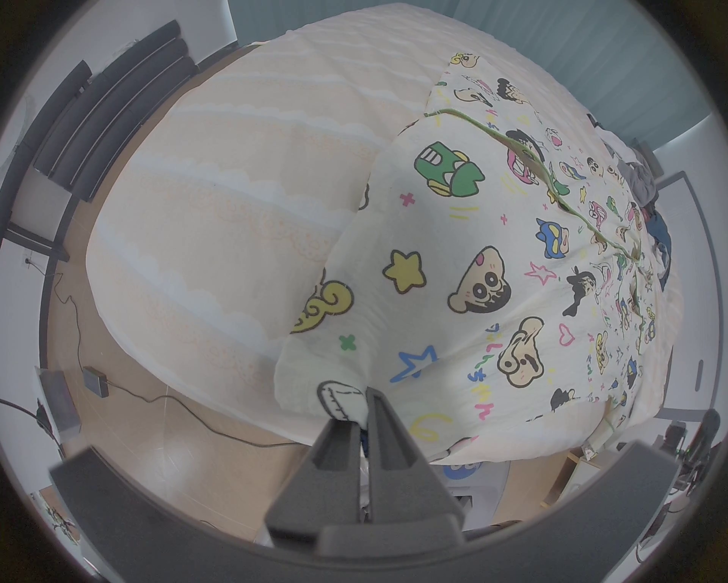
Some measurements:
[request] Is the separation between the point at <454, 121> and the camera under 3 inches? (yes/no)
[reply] no
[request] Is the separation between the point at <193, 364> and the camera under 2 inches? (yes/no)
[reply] no
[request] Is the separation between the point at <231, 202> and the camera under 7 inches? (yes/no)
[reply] yes
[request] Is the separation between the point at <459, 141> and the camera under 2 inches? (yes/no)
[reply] no
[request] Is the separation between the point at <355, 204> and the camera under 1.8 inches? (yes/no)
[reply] no
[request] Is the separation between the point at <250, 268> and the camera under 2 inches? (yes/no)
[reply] no
